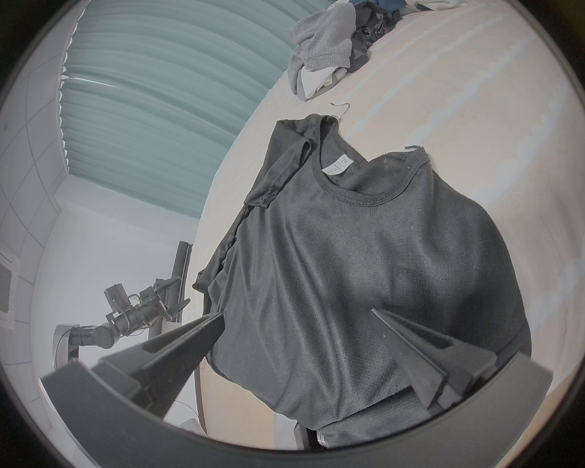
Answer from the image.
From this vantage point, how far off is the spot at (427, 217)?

8.0 cm.

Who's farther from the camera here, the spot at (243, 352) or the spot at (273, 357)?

The spot at (243, 352).

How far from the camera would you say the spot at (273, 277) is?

19.6 cm.

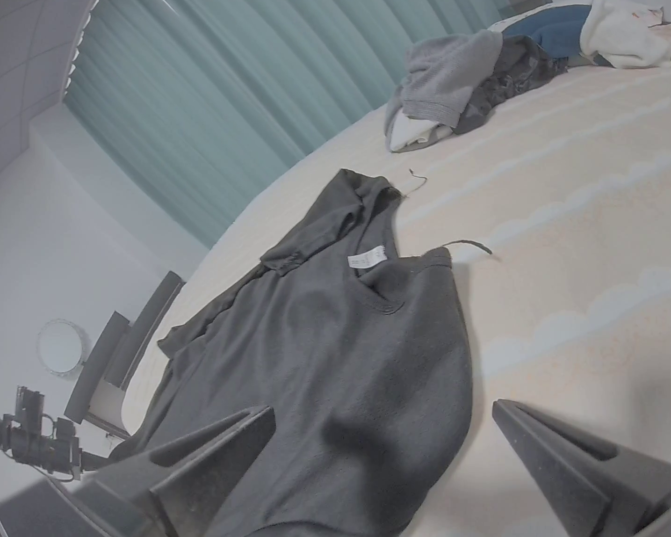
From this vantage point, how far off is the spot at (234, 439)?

6.6 cm.

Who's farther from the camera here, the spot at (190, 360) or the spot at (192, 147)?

The spot at (192, 147).

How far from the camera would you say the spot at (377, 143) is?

49.2 cm.

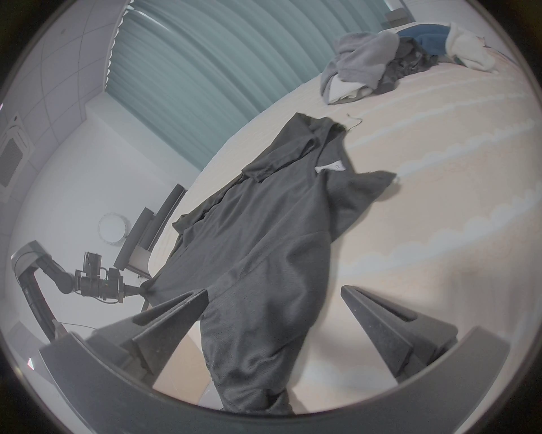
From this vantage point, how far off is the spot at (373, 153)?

13.6 cm.

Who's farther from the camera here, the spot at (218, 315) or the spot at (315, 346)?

The spot at (218, 315).

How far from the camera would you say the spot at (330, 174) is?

13.6 cm.

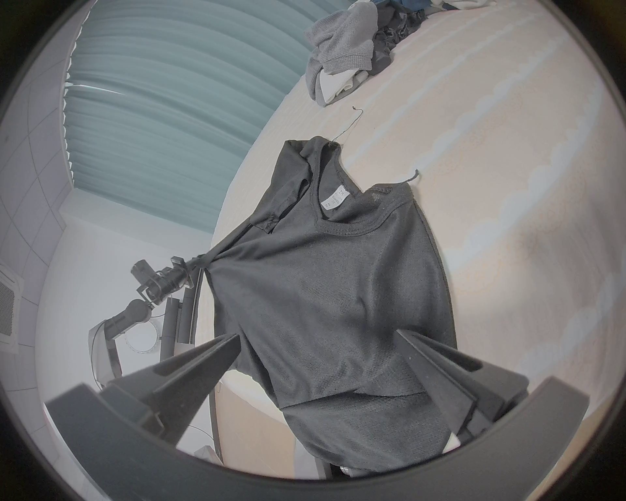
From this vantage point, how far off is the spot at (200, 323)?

71.4 cm.

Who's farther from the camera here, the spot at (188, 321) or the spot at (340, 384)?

The spot at (188, 321).

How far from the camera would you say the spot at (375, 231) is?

12.9 cm.

